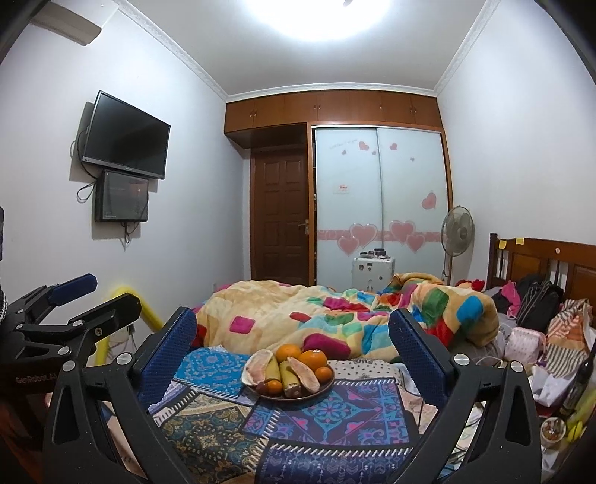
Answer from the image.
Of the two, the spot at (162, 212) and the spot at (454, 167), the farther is the spot at (454, 167).
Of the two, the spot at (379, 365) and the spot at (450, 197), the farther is the spot at (450, 197).
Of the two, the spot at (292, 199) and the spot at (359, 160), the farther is the spot at (292, 199).
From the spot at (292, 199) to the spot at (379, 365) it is 2.6 meters.
